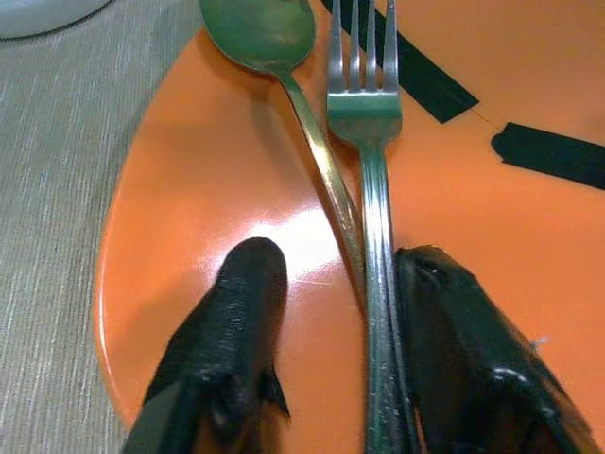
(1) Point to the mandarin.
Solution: I can't spot any mandarin.
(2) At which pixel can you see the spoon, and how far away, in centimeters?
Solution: <256, 28>, 14.1cm
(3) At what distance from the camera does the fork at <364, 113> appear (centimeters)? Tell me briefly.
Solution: Maybe 12.8cm.
